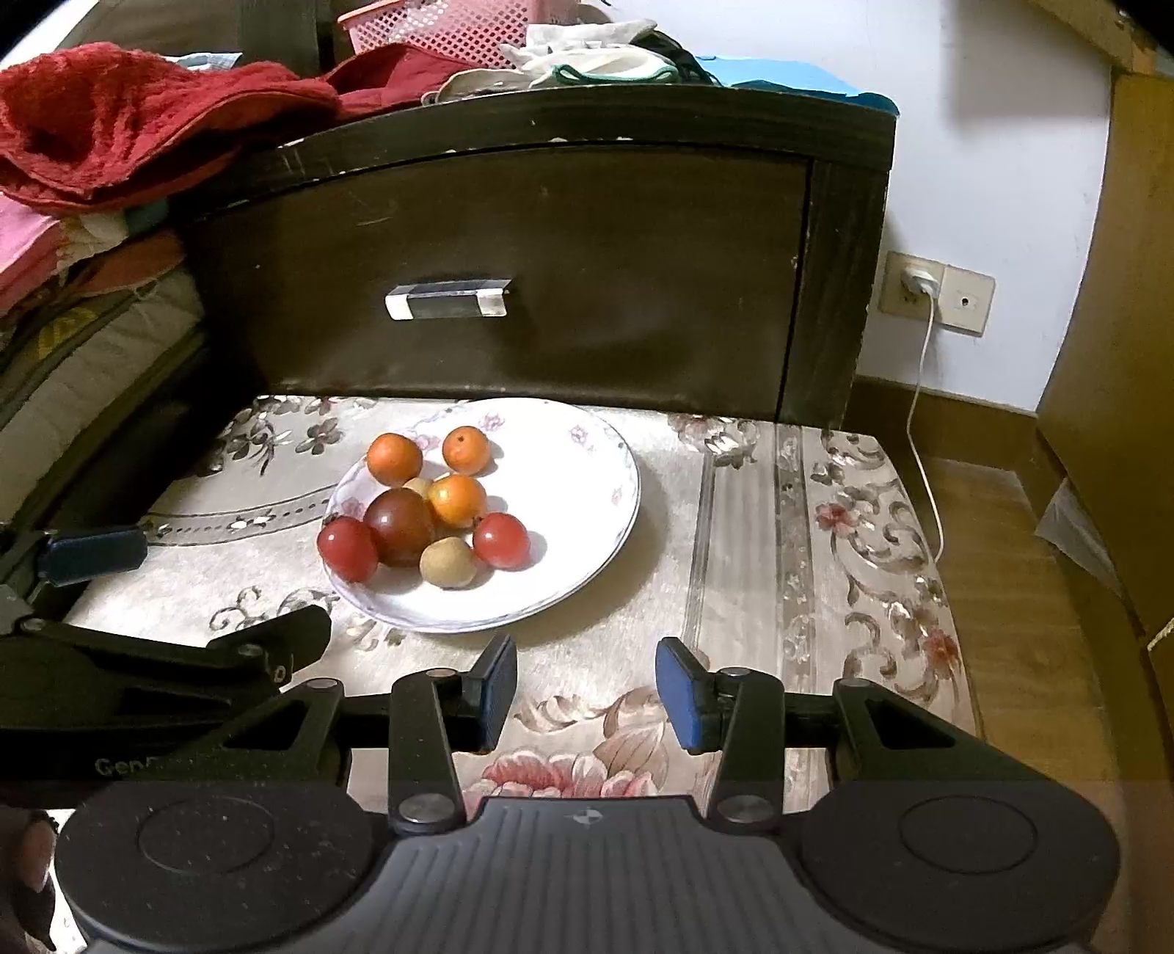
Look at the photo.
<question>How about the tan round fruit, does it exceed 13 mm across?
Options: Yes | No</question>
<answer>Yes</answer>
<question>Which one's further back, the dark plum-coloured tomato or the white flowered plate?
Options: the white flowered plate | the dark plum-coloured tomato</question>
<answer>the white flowered plate</answer>
